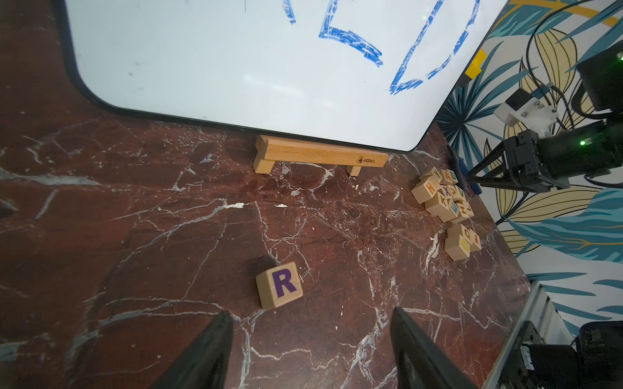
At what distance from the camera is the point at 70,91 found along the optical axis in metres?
0.191

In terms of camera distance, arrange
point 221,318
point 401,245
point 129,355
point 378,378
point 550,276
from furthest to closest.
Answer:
point 550,276 > point 401,245 > point 378,378 > point 129,355 > point 221,318

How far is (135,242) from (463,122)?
33.85 inches

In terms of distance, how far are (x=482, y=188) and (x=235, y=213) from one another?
757 millimetres

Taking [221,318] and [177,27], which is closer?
[221,318]

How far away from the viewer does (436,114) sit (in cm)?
35.5

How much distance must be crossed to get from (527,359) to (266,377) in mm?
461

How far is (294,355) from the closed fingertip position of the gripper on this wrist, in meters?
0.136

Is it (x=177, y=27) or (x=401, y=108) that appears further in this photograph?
(x=401, y=108)

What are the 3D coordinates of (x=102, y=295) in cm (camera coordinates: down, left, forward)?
(6.6, 14.4, 15.0)

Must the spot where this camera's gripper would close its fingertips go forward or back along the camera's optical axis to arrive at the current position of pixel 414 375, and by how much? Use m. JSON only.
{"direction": "back", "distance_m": 0.019}

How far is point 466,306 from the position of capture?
14.69 inches

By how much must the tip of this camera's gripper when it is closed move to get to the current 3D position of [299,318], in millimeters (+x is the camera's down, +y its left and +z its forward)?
(65, 12, 119)

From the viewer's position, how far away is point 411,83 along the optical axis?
28.5 centimetres

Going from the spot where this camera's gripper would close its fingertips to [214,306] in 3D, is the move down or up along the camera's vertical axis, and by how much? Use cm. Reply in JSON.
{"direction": "down", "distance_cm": 3.8}

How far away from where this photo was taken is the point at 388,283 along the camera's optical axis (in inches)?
11.71

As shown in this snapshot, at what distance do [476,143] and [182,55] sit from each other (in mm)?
804

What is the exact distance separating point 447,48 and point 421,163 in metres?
0.274

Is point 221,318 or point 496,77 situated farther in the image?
point 496,77

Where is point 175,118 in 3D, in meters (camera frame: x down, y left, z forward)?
(-0.057, 0.110, 0.176)

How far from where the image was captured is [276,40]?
0.179 m

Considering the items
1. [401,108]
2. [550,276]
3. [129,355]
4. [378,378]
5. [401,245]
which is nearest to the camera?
[129,355]

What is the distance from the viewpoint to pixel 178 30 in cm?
14.7

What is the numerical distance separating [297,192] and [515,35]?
766 mm

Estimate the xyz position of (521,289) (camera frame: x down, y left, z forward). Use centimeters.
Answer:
(21.3, -49.9, 51.5)

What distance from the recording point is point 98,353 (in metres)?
0.138

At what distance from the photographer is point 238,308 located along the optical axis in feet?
0.624
